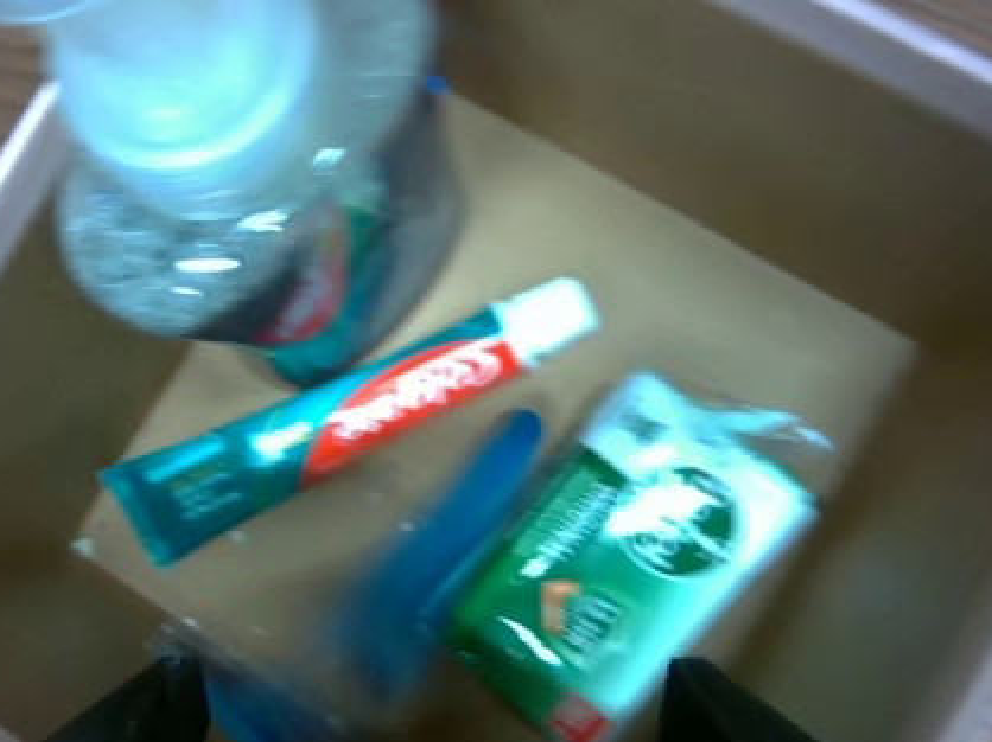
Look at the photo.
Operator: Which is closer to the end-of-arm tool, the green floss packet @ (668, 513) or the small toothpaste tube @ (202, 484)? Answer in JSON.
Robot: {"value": "green floss packet"}
